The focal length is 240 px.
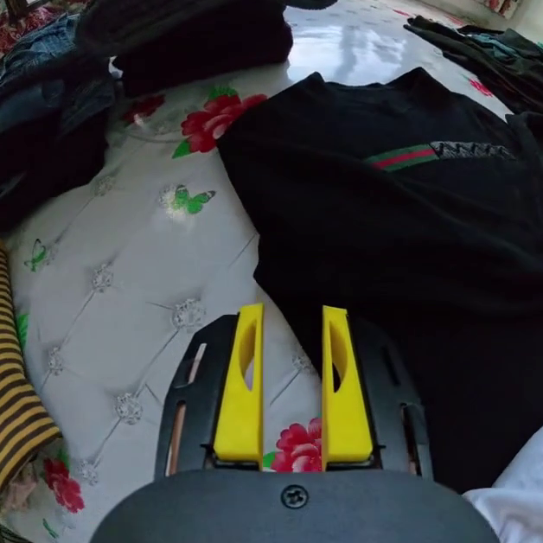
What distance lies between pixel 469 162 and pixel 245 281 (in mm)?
429

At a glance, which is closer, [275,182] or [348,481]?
[348,481]

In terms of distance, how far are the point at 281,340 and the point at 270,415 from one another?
0.282 ft

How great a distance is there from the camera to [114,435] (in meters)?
0.233

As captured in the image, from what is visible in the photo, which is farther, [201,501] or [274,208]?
[274,208]

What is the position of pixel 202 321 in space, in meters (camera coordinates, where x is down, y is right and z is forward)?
(0.055, -0.080, 0.272)

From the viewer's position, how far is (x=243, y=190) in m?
0.317

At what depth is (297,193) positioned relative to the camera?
0.972 ft

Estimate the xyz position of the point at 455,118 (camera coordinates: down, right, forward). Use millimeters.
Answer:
(-341, 364, 363)

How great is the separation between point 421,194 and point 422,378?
0.807ft

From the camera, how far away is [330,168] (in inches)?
11.38

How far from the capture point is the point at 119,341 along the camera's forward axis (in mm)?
269

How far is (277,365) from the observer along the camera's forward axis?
0.834 feet

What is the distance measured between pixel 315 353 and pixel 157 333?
0.611 feet

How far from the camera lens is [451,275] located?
0.825 feet

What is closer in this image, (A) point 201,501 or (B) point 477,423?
(A) point 201,501

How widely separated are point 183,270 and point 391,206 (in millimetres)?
269

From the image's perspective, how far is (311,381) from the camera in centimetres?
24.6

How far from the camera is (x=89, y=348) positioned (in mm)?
268

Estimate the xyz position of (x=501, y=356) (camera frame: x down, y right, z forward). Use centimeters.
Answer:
(10.4, 30.9, 21.7)

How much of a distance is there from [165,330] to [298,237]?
191 millimetres
